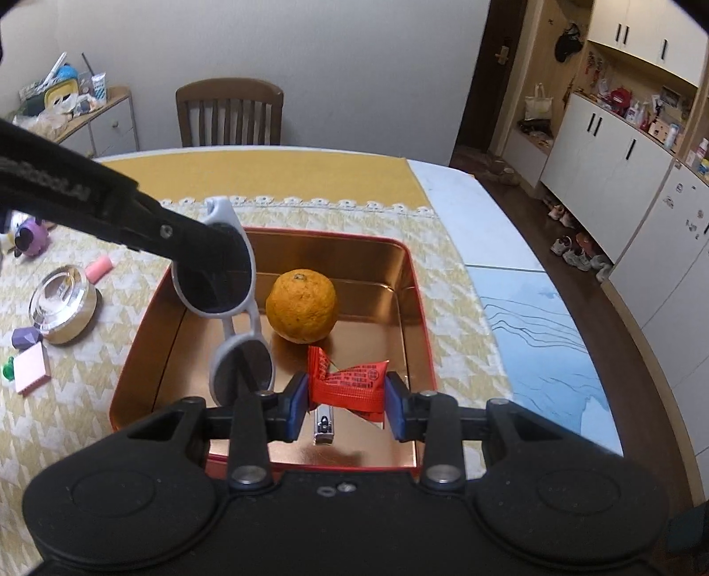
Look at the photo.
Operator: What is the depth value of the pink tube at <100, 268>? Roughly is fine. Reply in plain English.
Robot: It's 277 millimetres away.
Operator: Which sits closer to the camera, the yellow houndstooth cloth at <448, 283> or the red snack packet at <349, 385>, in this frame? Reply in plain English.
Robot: the red snack packet
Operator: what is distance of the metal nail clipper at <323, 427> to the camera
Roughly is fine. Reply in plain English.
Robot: Close to 198 millimetres.
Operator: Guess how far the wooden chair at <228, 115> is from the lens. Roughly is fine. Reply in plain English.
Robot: Somewhere near 990 millimetres.
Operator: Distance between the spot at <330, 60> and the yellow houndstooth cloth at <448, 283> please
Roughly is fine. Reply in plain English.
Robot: 1023 millimetres or so.
